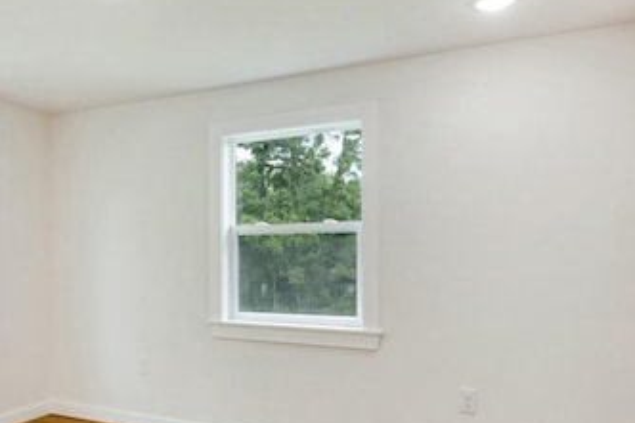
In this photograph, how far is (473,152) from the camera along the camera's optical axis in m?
3.34

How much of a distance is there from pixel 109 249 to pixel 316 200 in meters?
1.60

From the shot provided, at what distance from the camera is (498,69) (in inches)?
131

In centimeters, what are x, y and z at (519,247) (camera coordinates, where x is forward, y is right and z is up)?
(323, 100, -20)

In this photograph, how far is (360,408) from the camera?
343 centimetres

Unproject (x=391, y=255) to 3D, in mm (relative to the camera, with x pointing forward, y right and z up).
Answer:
(3440, 395, -259)

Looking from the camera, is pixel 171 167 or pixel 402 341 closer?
pixel 402 341

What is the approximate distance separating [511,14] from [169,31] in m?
1.59

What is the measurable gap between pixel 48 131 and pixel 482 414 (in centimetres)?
360

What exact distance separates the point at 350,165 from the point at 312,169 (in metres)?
0.25

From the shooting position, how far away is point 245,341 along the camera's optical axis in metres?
3.71

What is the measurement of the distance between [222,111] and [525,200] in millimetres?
1889

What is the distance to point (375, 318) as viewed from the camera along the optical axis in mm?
3430

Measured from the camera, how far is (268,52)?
327cm

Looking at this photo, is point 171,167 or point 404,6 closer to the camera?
point 404,6

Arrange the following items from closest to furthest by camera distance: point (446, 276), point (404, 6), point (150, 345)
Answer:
point (404, 6)
point (446, 276)
point (150, 345)

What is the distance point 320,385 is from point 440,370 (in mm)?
707

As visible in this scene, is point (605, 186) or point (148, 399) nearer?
point (605, 186)

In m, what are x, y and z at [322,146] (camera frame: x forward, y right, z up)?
(3.73, 0.01, 0.39)

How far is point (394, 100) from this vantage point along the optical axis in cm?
350

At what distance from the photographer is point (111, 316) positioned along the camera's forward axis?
160 inches

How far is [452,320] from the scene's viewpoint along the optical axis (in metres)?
3.31

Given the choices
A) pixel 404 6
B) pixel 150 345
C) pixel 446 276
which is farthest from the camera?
pixel 150 345
